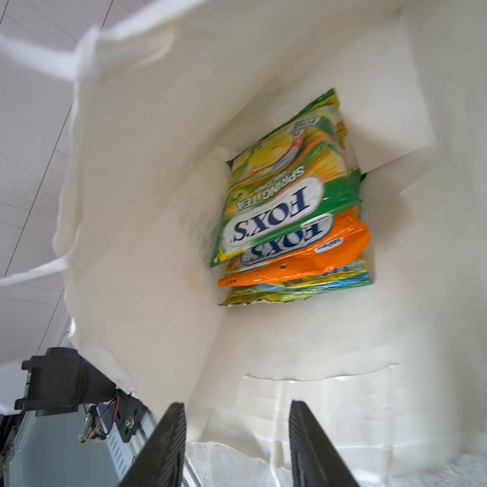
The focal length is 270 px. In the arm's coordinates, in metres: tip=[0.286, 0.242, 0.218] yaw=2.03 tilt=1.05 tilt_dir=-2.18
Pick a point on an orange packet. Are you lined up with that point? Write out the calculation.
Orange packet: at (327, 244)
Spot straight below the gripper: (336, 403)
Error right in the image ≈ 0.000 m
Error up in the image ≈ 0.105 m
Image right, in the arm's axes = (cos(yaw), sin(yaw)) = (cos(2.03), sin(2.03)) = (-0.443, 0.896)
Image up, in the arm's axes = (-sin(yaw), cos(yaw)) = (-0.896, -0.443)
Move = error right · image right + error up · image up = 0.000 · (-0.443, 0.896) + 0.105 · (-0.896, -0.443) = (-0.094, -0.047) m
Goal = tip + move = (0.286, 0.242) + (-0.094, -0.047) = (0.192, 0.195) m
Length of the move = √((-0.094)² + (-0.047)²) = 0.105 m
Lined up (within 0.02 m)? 0.105 ≥ 0.02, so no
